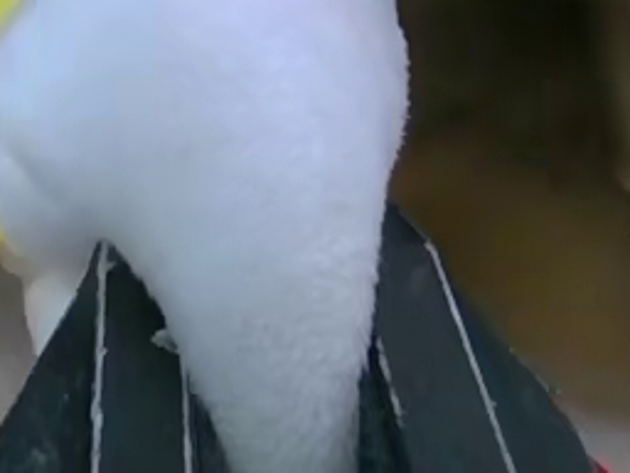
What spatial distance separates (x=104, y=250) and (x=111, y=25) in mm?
17

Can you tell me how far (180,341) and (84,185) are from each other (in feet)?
0.05

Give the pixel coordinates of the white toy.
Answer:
[217, 156]

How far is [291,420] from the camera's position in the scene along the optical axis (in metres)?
0.07

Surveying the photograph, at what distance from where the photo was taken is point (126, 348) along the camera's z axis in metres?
0.07

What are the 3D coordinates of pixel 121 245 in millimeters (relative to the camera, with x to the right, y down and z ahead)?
(-14, 1, 72)

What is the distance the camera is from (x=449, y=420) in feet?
0.21

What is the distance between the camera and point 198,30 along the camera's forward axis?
0.07 metres

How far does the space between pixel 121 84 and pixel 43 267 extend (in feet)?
0.07

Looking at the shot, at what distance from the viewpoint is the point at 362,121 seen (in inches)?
2.76

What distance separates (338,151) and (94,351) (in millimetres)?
21

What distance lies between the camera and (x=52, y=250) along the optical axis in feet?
0.26

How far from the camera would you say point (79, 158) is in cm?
7.3

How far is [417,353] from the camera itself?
0.07 metres

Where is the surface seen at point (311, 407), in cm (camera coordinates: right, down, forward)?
(-0.1, 1.1, 6.5)
